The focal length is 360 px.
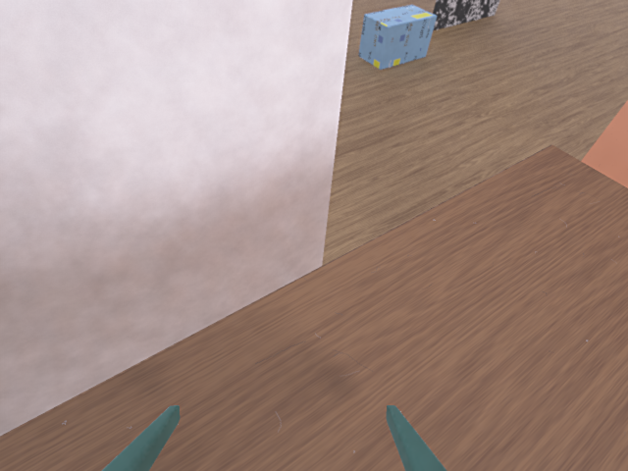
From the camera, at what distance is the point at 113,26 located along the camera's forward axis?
0.342 meters

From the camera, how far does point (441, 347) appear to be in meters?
0.193

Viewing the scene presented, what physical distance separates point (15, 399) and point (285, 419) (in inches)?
26.80

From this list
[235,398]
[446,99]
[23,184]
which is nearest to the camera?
[235,398]

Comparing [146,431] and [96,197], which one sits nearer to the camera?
[146,431]

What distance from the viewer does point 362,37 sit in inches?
81.24

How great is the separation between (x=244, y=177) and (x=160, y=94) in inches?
7.21

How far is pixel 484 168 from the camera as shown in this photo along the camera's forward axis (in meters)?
1.512

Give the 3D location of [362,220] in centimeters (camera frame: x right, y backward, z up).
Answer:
(17.3, -128.2, 5.4)

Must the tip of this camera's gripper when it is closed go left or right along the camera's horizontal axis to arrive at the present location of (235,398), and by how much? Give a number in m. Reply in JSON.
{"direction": "left", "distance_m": 0.024}

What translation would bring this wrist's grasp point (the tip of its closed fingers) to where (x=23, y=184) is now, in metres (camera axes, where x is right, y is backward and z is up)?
(-0.301, -0.235, 0.131)

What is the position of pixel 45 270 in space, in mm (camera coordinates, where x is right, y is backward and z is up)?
(-353, -474, -46)

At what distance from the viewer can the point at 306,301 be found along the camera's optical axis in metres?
0.207

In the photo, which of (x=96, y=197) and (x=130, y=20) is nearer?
(x=130, y=20)

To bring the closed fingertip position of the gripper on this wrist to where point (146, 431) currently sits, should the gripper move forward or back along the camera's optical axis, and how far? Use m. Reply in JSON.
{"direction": "back", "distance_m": 0.021}

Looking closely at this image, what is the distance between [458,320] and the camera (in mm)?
204

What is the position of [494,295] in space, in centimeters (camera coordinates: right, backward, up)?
(10.8, -21.6, -3.6)

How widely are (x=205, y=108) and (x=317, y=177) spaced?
26.5 centimetres

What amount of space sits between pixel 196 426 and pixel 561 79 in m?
2.628

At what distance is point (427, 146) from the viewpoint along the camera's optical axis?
5.223 ft

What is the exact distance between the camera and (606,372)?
0.618ft

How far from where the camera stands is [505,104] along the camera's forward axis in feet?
6.135

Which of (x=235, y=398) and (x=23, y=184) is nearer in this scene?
(x=235, y=398)

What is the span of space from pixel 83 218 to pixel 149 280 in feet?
0.562

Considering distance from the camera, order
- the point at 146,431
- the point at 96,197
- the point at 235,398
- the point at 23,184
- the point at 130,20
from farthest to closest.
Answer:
the point at 96,197
the point at 23,184
the point at 130,20
the point at 235,398
the point at 146,431

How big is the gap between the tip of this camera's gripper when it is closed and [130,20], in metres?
0.379

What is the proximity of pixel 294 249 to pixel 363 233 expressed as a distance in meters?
0.500
